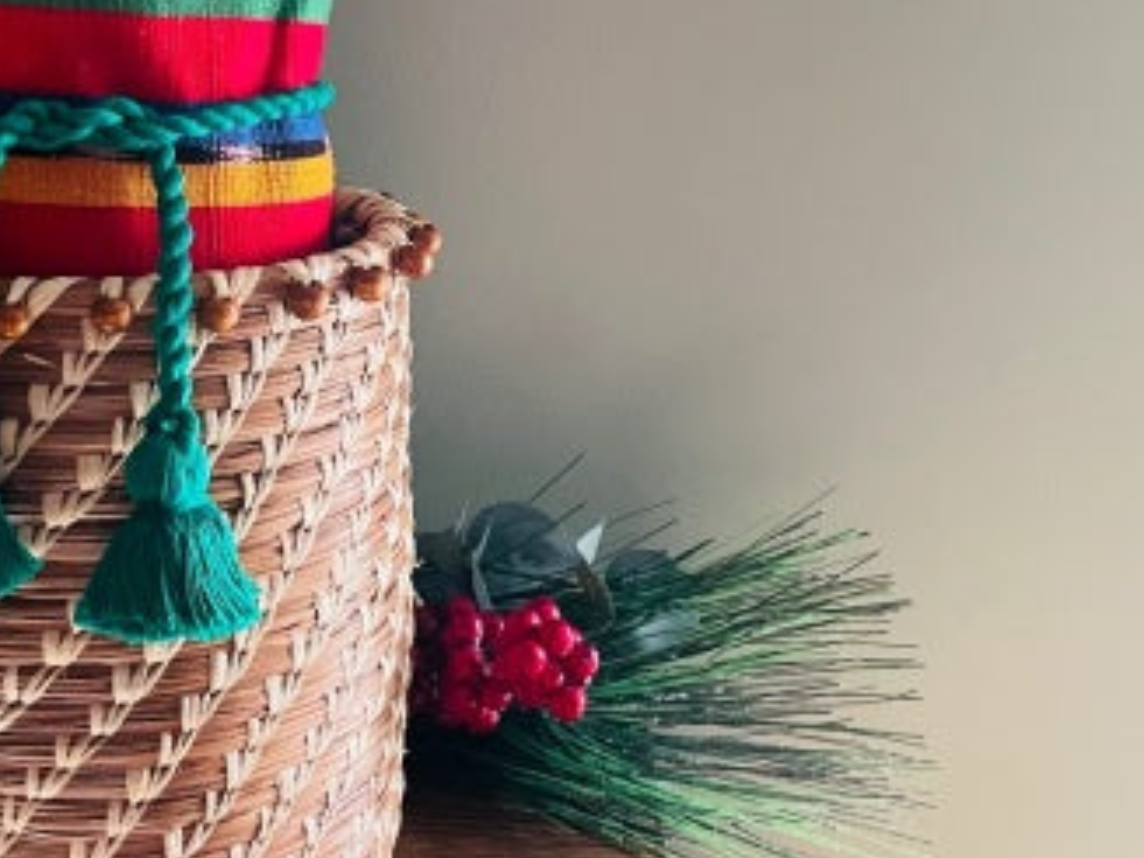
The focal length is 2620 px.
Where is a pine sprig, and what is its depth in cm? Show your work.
Position in the image: (722, 709)
Endpoints: (414, 726), (914, 698)
Size in pixels = sqrt((914 - 414)^2 + (726 - 698)^2) = 501 px
Physical size: about 12.0 cm
Depth = focal length * physical size / size in pixels = 2620 * 12.0 / 501 = 62.8 cm
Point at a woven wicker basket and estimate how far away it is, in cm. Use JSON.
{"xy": [96, 733], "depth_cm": 50.7}
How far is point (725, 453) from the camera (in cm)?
67.8
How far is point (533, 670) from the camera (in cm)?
58.9
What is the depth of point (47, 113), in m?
0.489
